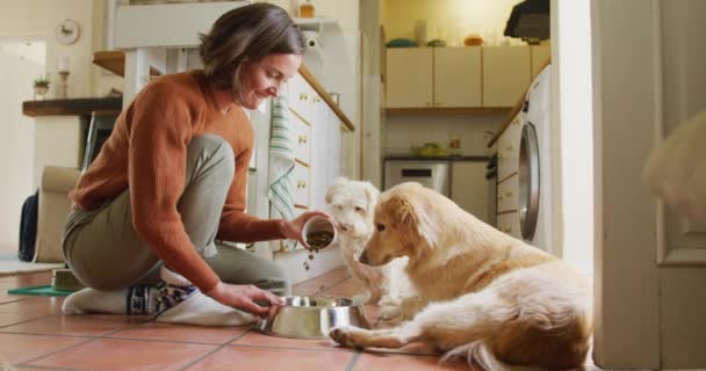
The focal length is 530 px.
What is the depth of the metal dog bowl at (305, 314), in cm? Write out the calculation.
Edge pixels: (257, 322), (368, 322)
True size ≈ 33.6 cm
Size in pixels = 368 - 257 = 111 px
Depth = focal length × true size / size in pixels = 530 × 33.6 / 111 = 160.4 cm
